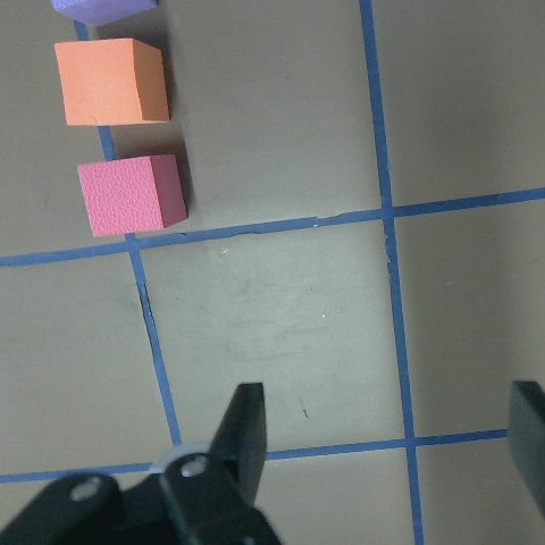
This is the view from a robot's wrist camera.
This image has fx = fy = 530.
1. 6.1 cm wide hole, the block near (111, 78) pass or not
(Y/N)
N
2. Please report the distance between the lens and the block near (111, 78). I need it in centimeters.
40.0
